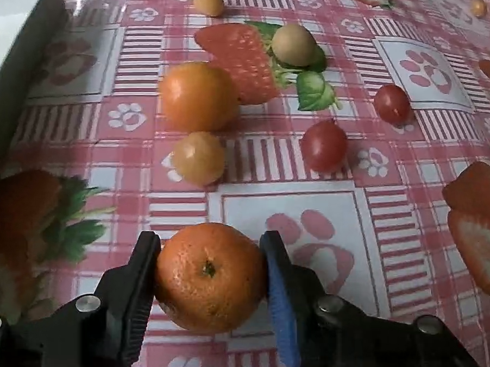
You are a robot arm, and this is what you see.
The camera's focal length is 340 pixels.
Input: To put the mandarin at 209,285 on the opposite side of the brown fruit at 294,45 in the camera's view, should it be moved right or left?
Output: right
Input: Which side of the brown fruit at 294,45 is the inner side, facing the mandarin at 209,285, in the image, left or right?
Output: left
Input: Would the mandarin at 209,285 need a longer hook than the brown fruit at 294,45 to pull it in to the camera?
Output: no
